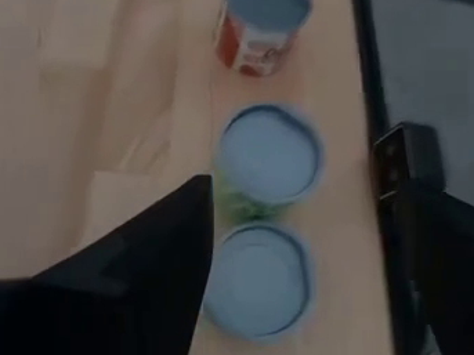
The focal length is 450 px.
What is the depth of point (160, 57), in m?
0.34
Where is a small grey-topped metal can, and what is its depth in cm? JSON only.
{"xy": [271, 149], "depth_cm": 26.7}
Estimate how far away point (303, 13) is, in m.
0.32
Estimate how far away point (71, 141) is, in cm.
29.0
